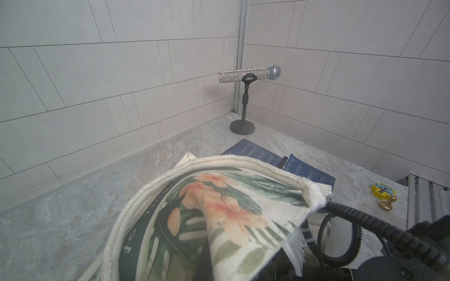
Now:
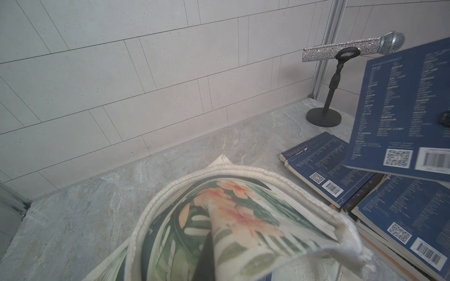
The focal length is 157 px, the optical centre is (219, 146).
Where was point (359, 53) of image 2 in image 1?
[256, 77]
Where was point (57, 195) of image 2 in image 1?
out of view
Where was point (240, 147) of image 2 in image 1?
[174, 160]
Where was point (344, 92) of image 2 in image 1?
[255, 107]
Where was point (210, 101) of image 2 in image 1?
[137, 118]
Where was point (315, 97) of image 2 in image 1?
[236, 111]
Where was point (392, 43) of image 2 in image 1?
[274, 72]
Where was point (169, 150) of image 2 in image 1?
[89, 176]
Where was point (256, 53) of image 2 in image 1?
[180, 73]
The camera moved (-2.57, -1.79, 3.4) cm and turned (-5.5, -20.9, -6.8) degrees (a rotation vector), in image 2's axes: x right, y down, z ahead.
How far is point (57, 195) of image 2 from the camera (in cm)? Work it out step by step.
In image 1: out of view, so can't triangulate
Estimated depth ≈ 48.0 cm
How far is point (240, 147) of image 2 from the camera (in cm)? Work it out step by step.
In image 1: (174, 160)
Lens distortion: small
With the camera's turn undone = (174, 160) rotated by (5.5, 20.9, 6.8) degrees = (232, 143)
Shift in x = 232 - 240 = -8 px, too small to triangulate
Estimated depth ≈ 53.6 cm
